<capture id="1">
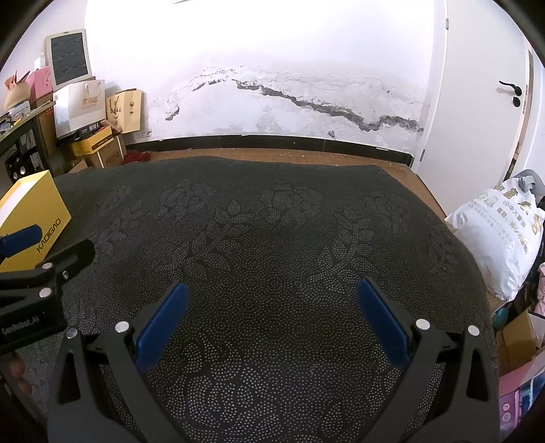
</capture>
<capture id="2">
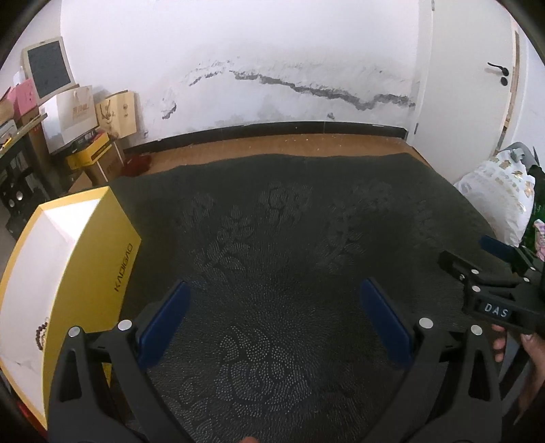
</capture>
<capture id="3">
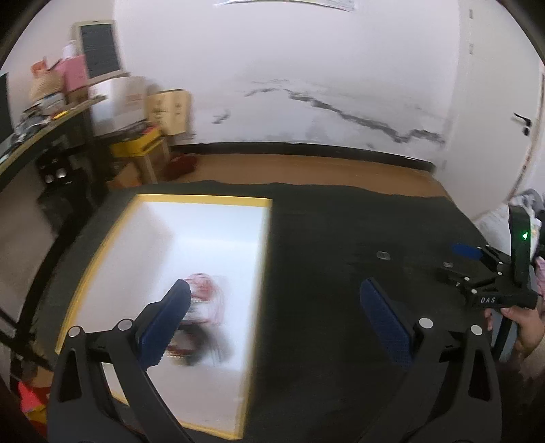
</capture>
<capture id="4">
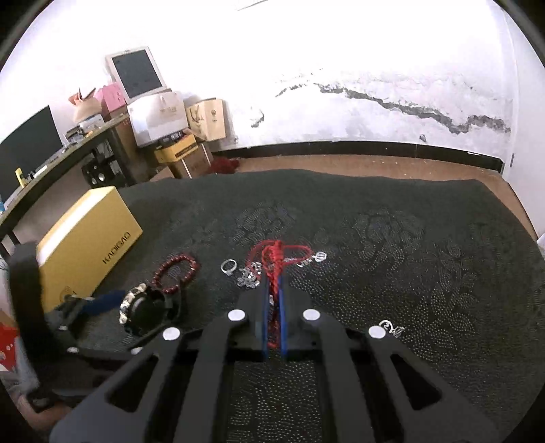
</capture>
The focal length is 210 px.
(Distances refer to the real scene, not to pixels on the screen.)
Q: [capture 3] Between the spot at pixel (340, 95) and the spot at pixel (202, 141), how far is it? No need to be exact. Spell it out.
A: one thousand one hundred forty-five millimetres
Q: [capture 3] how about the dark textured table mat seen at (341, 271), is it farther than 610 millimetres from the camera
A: no
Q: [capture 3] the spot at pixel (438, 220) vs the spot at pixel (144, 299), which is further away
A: the spot at pixel (438, 220)
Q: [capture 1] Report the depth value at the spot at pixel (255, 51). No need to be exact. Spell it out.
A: one thousand nineteen millimetres
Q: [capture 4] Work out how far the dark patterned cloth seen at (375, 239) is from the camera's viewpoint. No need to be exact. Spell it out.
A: two hundred sixteen millimetres
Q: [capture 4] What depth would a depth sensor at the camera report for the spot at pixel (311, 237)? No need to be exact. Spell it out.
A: two hundred forty-three millimetres
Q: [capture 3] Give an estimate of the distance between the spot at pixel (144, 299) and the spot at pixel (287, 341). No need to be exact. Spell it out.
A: two hundred forty-two millimetres
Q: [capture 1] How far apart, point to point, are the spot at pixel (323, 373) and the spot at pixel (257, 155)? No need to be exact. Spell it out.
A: one thousand four hundred thirty-three millimetres
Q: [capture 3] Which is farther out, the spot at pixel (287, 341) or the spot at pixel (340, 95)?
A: the spot at pixel (340, 95)
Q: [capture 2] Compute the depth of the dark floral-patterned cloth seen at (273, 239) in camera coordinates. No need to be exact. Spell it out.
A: two hundred eighty-four millimetres
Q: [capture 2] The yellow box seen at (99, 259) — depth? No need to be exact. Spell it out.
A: one hundred seventy-six millimetres
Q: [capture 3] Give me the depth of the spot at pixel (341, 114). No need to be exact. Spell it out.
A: one thousand three hundred eighty-eight millimetres
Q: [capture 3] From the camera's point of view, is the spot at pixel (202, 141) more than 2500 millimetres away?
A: no
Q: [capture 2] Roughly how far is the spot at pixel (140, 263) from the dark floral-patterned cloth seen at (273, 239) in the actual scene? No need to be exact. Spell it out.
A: one hundred ninety-six millimetres
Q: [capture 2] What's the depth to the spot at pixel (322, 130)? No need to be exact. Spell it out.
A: one thousand five hundred three millimetres
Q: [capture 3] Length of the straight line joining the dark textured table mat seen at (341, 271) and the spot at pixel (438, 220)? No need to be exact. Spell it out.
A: three hundred seventy-two millimetres
